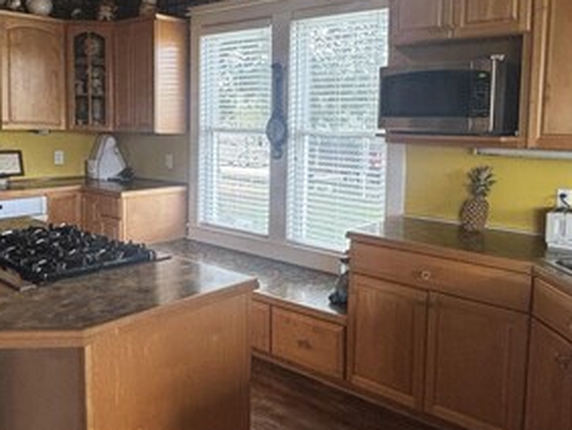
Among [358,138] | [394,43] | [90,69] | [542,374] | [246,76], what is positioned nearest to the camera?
[542,374]

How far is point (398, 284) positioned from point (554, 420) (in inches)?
32.6

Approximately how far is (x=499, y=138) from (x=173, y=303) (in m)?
1.60

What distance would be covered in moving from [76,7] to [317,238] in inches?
126

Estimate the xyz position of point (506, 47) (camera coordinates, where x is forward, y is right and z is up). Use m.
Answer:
(2.53, 1.10, 0.84)

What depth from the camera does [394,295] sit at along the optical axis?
2572 millimetres

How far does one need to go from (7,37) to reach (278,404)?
11.4 ft

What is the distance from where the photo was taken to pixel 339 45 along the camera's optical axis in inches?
129

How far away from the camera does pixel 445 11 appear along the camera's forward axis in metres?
2.45

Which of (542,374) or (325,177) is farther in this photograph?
(325,177)

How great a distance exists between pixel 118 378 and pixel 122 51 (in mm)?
3472

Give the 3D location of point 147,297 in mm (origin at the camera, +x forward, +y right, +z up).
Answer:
(1691, -418, -240)

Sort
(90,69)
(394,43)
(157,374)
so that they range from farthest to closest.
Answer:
(90,69)
(394,43)
(157,374)

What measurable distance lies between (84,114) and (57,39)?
0.65 m

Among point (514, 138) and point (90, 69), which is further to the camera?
point (90, 69)

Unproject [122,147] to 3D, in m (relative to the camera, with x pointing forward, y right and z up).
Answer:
(5.00, -1.49, 0.66)

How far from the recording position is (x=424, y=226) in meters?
2.83

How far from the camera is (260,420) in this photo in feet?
8.87

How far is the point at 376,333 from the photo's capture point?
8.78 ft

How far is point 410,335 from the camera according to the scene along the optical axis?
2.55 m

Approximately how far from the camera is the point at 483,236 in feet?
8.61

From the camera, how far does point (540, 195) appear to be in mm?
2576

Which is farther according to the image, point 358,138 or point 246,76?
point 246,76
